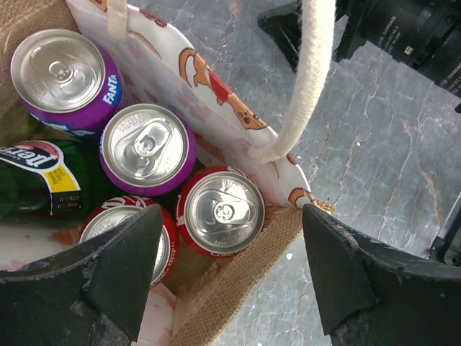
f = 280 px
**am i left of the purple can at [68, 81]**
nope

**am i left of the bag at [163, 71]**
nope

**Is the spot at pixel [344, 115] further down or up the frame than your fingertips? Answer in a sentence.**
The spot at pixel [344, 115] is further up in the frame.

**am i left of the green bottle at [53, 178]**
nope

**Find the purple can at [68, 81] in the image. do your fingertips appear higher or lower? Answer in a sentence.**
The fingertips are lower in the image.

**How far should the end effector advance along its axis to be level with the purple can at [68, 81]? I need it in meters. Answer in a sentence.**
In the pointing direction, the distance still to close between the jaws and the purple can at [68, 81] is 0.08 meters.

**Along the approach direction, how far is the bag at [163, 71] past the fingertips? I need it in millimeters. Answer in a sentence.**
Along the tool axis, the bag at [163, 71] sits beyond the tool tip by 87 millimeters.

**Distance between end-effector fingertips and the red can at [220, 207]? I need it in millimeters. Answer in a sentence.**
Right now, the red can at [220, 207] is 34 millimeters from the gripper tips.

